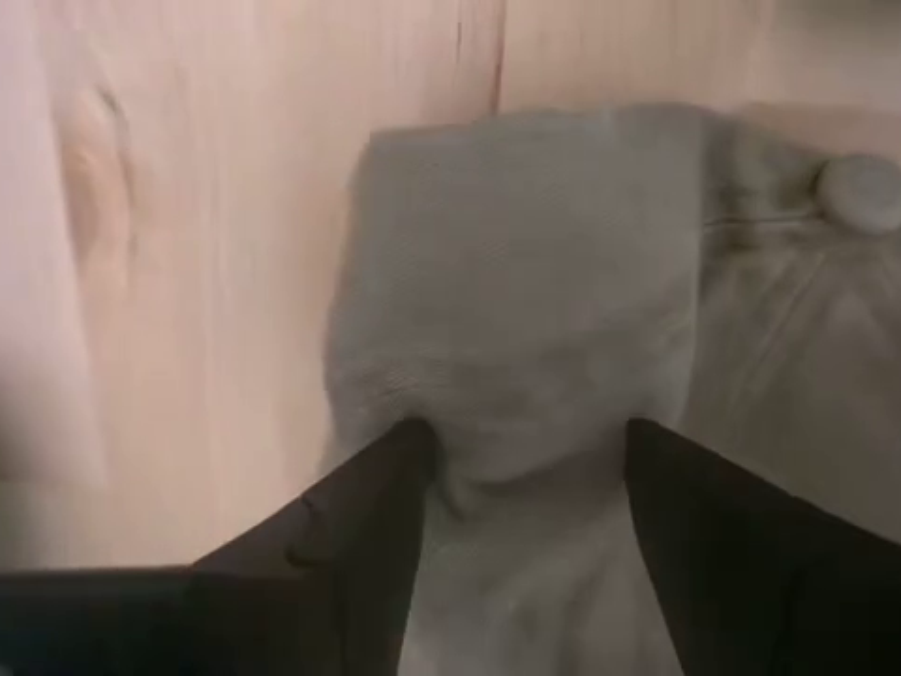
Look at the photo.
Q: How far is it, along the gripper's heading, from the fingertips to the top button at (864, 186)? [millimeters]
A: 23 millimeters
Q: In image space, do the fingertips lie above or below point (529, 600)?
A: above
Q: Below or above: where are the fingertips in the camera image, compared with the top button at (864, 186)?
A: below
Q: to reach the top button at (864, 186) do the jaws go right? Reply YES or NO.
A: YES
